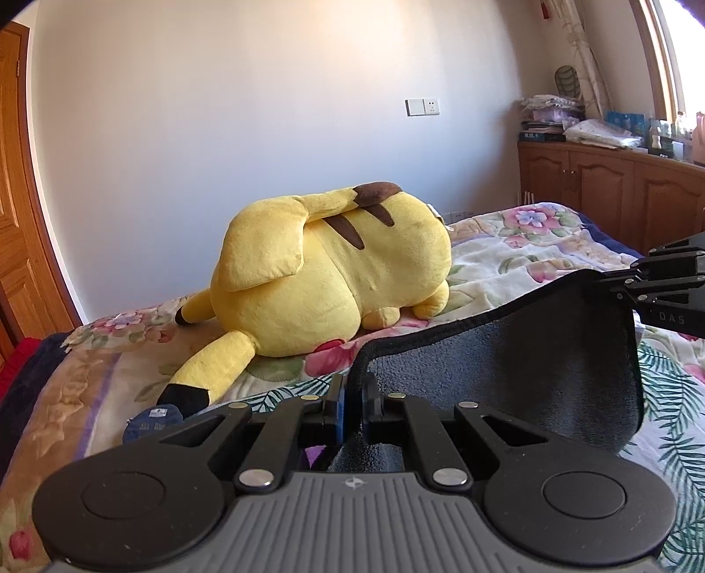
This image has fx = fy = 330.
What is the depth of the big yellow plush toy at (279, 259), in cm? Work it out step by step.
Actual span ≈ 22.8 cm
Endpoints: (258, 201), (314, 349)
Apparent span = √((314 − 258)² + (349 − 201)²) = 158 px
Depth = focal length × actual span / apparent span = 330 × 22.8 / 158 = 47.6 cm
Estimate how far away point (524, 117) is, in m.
1.43
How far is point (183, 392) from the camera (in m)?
0.35
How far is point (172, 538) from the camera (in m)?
0.04
